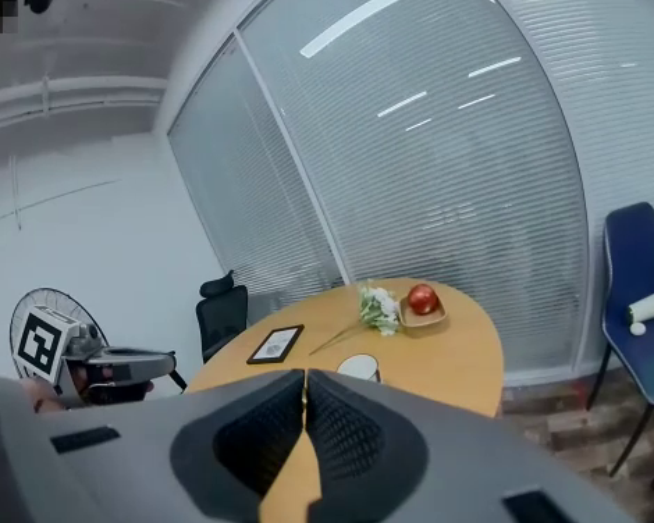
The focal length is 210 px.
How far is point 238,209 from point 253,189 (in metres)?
0.21

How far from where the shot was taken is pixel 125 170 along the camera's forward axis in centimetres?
125.5

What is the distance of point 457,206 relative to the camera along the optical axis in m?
0.74

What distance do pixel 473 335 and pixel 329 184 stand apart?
0.82 m

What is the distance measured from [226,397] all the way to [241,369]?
2.260 ft

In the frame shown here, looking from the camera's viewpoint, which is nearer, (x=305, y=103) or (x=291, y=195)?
(x=305, y=103)

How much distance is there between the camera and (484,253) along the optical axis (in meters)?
0.74

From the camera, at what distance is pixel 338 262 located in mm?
1064

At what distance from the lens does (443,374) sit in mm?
356

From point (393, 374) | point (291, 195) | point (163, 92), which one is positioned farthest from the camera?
point (163, 92)

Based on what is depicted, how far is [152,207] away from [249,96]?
1.20 meters

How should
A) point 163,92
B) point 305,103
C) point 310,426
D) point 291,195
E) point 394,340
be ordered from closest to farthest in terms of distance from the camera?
1. point 310,426
2. point 394,340
3. point 305,103
4. point 291,195
5. point 163,92

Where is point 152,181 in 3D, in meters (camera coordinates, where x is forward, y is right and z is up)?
(1.398, -1.482, 0.710)

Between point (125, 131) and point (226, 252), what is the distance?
158.9 centimetres

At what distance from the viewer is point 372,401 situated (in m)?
0.07

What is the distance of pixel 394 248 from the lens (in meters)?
0.92

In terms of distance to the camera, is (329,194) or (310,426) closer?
(310,426)

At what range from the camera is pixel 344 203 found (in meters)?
0.96

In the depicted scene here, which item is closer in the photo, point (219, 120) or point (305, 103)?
point (305, 103)

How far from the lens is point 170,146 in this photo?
1440mm

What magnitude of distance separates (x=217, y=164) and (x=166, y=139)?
2.633ft

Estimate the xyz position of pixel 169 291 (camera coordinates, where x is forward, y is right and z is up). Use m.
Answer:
(1.366, -1.225, -0.231)

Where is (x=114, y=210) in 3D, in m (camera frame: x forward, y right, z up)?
(1.170, -1.663, 0.424)
